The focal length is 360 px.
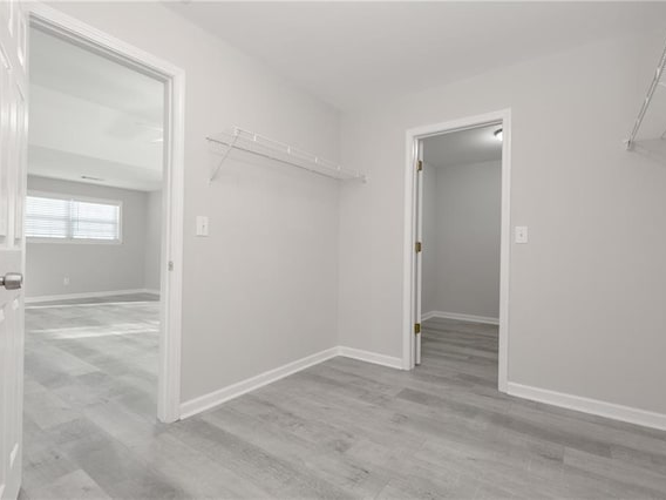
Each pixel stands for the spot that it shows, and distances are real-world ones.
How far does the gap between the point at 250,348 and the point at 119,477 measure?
113 cm

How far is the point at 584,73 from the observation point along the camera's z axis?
2.37 m

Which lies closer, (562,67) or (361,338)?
(562,67)

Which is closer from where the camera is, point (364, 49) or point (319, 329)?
point (364, 49)

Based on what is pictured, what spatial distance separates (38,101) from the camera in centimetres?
374

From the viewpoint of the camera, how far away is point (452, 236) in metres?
5.70

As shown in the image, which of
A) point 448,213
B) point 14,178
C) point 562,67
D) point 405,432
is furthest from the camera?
point 448,213

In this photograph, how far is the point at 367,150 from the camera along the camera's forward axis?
3382 millimetres

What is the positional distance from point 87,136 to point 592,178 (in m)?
5.66

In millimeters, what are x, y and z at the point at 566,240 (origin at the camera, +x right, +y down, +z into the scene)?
(1598, -68, 2421)

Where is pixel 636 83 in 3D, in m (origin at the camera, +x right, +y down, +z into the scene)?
(1.90, -1.04, 2.21)

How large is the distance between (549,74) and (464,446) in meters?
2.50

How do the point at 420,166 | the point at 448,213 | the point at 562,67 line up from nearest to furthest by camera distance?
the point at 562,67 → the point at 420,166 → the point at 448,213

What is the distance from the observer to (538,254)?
252 cm

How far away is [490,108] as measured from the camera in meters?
2.73

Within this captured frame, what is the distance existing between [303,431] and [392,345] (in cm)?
139

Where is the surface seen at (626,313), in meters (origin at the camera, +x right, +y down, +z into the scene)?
(1.85, 0.40, 2.23)

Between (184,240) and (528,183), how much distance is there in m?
2.39

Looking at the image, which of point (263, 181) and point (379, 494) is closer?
point (379, 494)

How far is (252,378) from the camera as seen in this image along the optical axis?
2.63 meters

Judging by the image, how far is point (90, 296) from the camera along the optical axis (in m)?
7.54

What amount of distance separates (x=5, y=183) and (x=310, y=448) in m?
1.71

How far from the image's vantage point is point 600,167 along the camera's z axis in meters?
2.31
